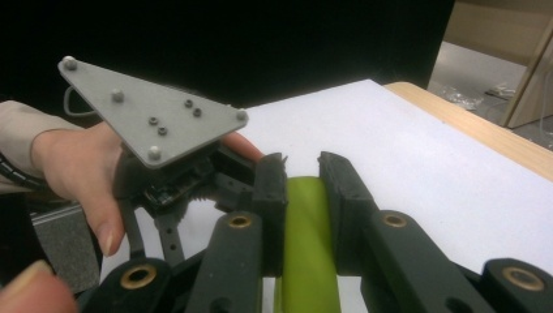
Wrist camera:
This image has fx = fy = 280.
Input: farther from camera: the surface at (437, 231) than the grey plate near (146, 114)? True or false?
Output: true
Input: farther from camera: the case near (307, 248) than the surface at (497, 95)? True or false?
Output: false
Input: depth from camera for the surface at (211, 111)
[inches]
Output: approximately 6.0 inches
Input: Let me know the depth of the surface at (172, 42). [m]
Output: approximately 0.814 metres
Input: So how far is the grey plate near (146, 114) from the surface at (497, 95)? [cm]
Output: approximately 221.0 centimetres
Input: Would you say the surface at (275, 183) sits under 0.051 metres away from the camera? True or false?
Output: false
